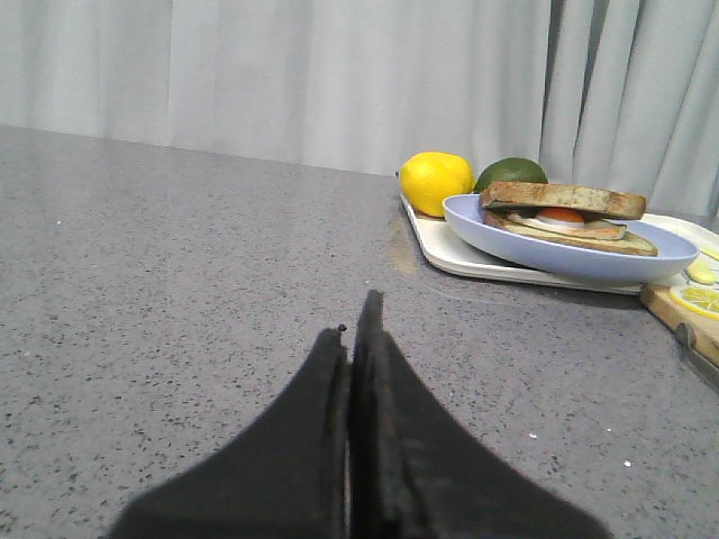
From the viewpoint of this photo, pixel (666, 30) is 0.743 meters away.
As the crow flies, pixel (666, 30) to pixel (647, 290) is 0.476 meters.
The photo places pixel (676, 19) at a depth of 0.737 meters.
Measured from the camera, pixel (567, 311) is 0.417 meters away.
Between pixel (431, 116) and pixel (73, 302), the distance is 0.555 meters.
